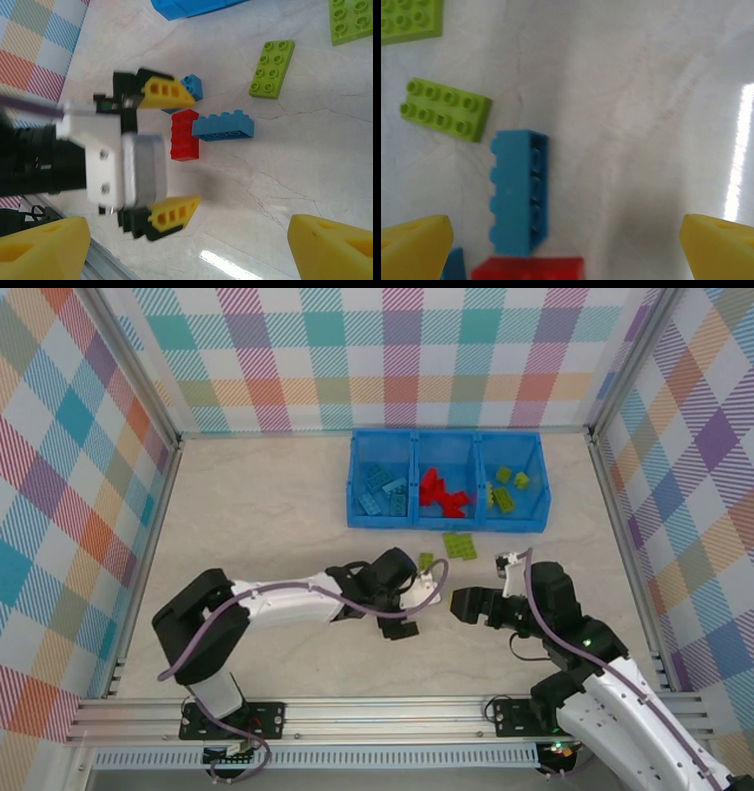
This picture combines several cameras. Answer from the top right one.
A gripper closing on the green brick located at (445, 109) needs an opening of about 0.031 metres.
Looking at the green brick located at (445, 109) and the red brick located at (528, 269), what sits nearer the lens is the red brick.
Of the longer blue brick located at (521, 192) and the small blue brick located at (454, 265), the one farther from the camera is the small blue brick.
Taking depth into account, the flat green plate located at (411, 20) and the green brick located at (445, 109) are 0.079 metres apart.
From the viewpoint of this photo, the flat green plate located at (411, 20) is 0.171 metres away.
